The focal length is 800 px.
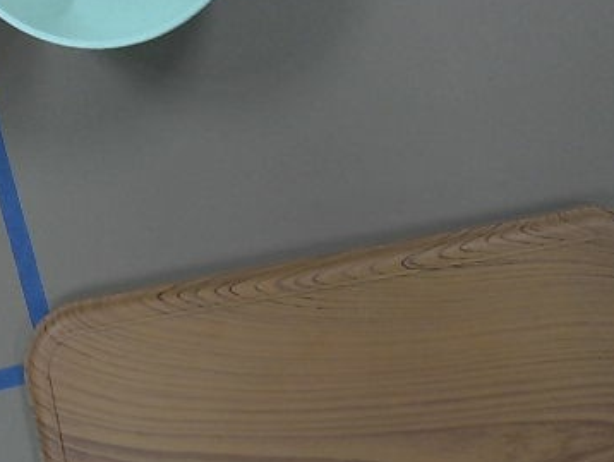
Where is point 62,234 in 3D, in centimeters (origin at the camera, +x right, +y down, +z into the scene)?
(-11.9, 0.2, 38.0)

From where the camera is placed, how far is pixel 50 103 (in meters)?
0.376

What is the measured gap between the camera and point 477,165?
38.6cm

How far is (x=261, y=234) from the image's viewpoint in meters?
0.384

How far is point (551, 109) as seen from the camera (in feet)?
1.268

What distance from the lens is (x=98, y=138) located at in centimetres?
37.8

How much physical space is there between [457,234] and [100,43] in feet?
0.602

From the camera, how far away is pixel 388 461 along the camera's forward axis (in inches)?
14.75

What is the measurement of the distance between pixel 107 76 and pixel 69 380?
0.480 ft

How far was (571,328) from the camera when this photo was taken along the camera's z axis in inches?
14.87

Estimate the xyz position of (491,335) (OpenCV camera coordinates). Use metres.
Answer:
(0.083, 0.047, 0.376)

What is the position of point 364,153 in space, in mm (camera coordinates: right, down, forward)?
(27, -37, 384)

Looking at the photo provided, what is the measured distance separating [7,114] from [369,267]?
0.189 metres

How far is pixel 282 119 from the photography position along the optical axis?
0.382m

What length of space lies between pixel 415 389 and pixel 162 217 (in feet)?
0.469

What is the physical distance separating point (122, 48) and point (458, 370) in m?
0.218

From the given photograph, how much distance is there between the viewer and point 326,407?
1.230 feet

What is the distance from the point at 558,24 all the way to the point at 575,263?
0.112 m
